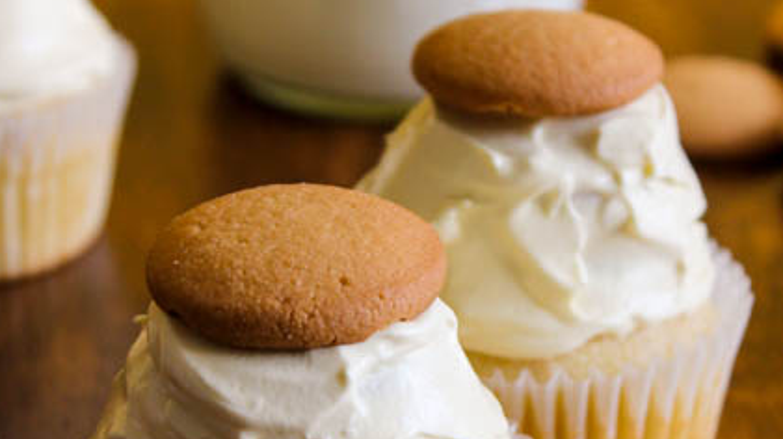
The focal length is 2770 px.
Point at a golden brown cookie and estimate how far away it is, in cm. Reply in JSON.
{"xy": [296, 266], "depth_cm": 37.2}
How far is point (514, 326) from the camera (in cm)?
42.7
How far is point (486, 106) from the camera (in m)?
0.426
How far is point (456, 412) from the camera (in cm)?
38.1
